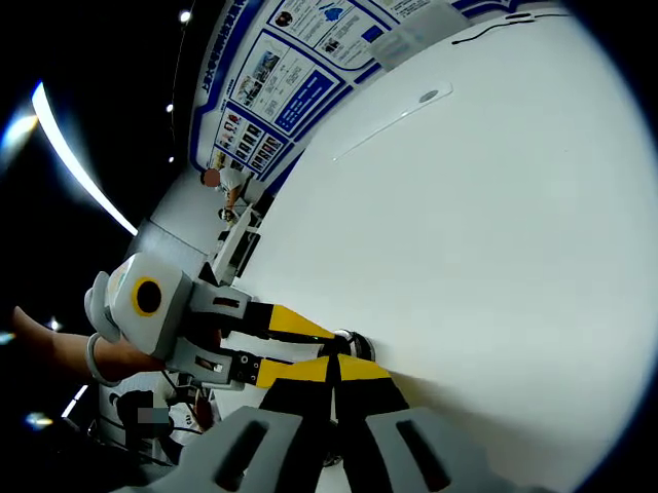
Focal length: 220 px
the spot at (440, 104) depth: 23cm
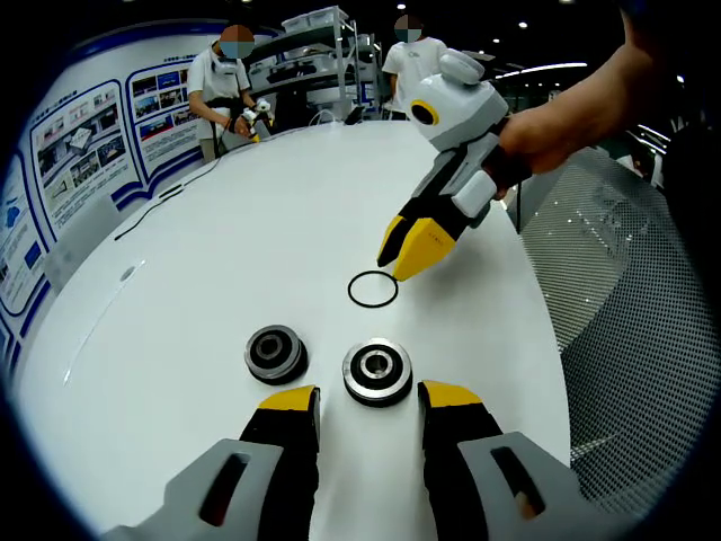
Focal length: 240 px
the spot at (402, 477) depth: 10cm
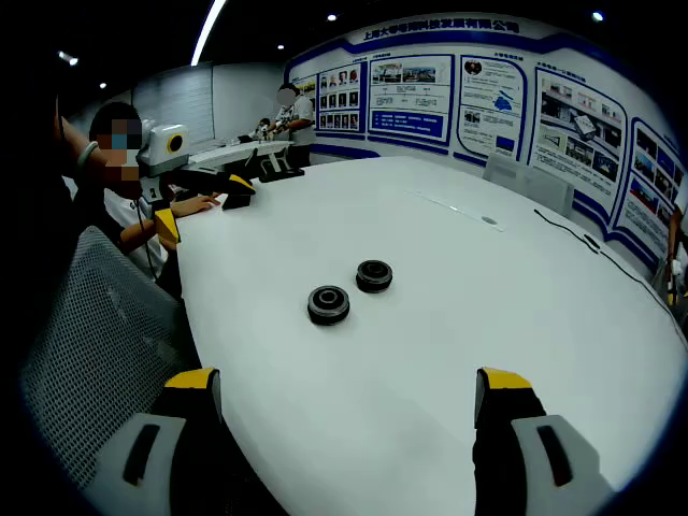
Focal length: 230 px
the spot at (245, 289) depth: 26cm
